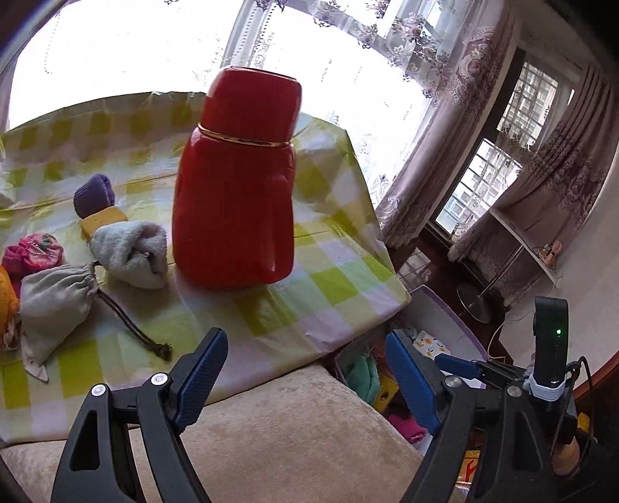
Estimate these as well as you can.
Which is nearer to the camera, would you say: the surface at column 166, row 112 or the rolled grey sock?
The rolled grey sock

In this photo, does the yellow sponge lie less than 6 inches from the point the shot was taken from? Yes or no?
No

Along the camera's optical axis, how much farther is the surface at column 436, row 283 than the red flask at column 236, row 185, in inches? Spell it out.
Fifty-four inches

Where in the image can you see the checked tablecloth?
column 309, row 247

